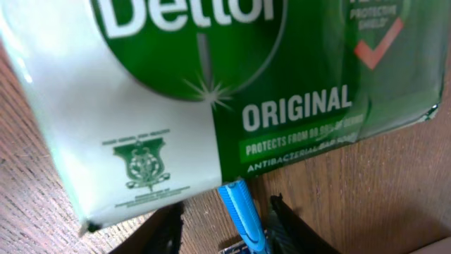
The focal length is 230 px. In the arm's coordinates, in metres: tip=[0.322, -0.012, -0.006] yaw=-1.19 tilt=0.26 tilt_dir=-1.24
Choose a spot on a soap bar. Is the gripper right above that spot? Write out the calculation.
Soap bar: at (190, 92)
Spot straight below the gripper: (220, 198)
Error right in the picture ≈ -0.014 m
Error up in the picture ≈ 0.063 m
Picture right, in the arm's axes = (cos(yaw), sin(yaw)) = (cos(-1.19), sin(-1.19)) = (0.372, -0.928)
Picture up, in the arm's axes = (-sin(yaw), cos(yaw)) = (0.928, 0.372)
Move = error right × picture right + error up × picture up = -0.014 × (0.372, -0.928) + 0.063 × (0.928, 0.372) = (0.053, 0.036) m
New position = tip + move = (0.322, -0.012) + (0.053, 0.036) = (0.375, 0.024) m
Distance to move = √(0.053² + 0.036²) = 0.064 m
Lined up (within 0.02 m)? 0.064 ≥ 0.02, so no
